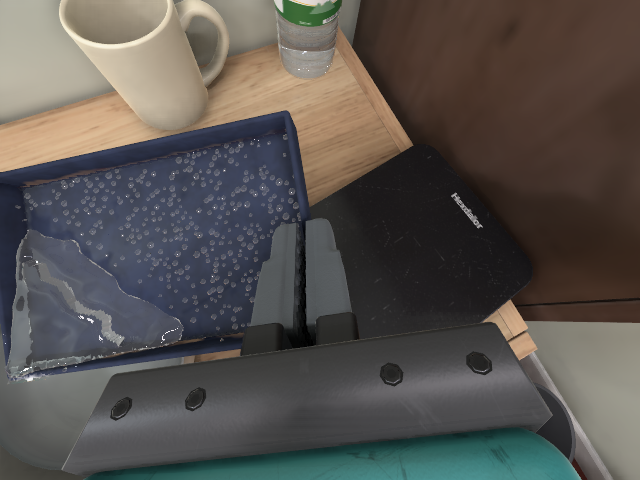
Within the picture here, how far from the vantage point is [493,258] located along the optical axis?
254 millimetres

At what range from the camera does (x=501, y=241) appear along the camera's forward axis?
25.9 cm

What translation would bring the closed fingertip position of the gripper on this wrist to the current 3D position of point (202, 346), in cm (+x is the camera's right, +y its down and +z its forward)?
(-5.4, 4.7, 0.7)

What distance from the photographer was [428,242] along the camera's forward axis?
0.254 meters

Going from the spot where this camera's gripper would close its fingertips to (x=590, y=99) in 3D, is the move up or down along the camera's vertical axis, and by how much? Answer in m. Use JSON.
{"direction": "up", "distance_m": 0.093}

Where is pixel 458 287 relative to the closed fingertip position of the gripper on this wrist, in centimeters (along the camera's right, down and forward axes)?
(12.8, 3.6, 11.4)

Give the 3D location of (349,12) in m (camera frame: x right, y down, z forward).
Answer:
(0.036, -0.279, 0.338)

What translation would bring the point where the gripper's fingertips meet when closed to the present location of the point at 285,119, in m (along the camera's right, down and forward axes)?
(-0.012, -0.064, 0.001)

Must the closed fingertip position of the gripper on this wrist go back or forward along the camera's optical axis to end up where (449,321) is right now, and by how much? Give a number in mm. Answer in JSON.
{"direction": "forward", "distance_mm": 105}

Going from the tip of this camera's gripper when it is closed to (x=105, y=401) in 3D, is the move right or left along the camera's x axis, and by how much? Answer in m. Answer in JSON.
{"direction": "left", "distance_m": 0.045}

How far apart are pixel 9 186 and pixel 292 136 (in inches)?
6.58

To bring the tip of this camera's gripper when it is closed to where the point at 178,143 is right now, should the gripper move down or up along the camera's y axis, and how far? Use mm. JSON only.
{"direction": "up", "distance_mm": 56}

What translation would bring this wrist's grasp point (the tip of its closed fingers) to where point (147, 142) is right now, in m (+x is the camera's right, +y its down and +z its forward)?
(-0.082, -0.055, 0.008)

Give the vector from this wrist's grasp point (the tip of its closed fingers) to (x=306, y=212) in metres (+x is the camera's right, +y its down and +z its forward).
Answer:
(-0.002, -0.019, 0.001)

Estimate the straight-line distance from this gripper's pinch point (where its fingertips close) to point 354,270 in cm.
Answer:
11.9

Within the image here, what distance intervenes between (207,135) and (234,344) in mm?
104

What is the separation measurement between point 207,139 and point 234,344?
0.343ft

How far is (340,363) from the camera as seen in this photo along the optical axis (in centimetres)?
6.1

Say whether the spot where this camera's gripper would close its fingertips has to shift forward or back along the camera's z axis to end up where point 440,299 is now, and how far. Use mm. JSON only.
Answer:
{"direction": "forward", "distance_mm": 110}

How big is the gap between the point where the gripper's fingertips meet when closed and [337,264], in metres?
0.038
